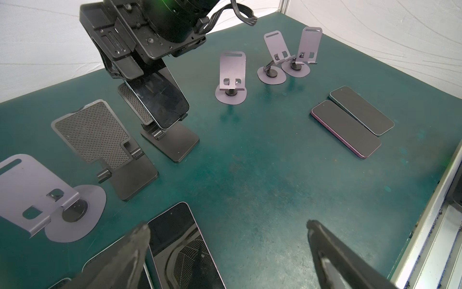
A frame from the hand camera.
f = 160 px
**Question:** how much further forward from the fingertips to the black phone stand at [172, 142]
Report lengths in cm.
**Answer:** 23.4cm.

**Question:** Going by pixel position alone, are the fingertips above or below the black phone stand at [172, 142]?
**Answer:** Below.

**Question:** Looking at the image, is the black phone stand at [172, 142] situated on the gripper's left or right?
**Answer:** Left.

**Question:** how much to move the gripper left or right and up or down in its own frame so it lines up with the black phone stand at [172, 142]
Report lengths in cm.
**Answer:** Left: 11.0cm, down: 6.8cm.

